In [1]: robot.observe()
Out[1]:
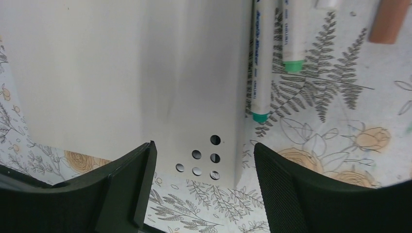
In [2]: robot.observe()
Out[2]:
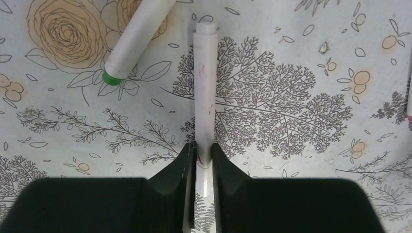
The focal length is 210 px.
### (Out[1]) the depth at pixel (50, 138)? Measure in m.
approx. 0.226 m

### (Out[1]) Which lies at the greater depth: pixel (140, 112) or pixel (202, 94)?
pixel (140, 112)

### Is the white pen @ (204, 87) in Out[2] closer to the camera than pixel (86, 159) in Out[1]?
yep

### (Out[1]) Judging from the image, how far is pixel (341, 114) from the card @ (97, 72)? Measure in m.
approx. 0.192 m

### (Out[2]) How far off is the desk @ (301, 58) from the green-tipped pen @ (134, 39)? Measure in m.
approx. 0.097 m

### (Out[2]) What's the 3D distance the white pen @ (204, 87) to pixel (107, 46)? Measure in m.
approx. 0.059 m

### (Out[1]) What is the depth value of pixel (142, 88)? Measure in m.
approx. 0.162 m

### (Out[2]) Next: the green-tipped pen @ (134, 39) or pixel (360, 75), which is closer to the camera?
the green-tipped pen @ (134, 39)

